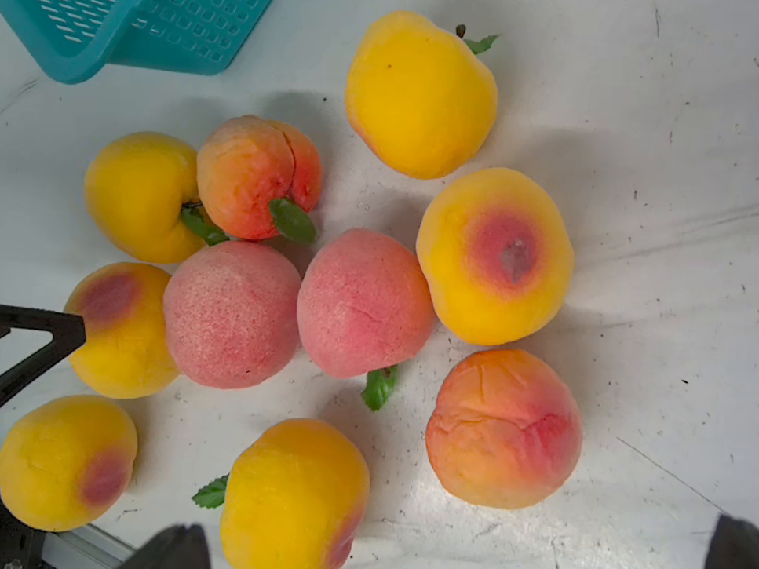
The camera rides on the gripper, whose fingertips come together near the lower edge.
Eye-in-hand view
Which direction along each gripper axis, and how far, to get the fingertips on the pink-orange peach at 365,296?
4.4cm left; 4.2cm down; 15.5cm forward.

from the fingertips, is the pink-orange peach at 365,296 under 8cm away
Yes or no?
No.

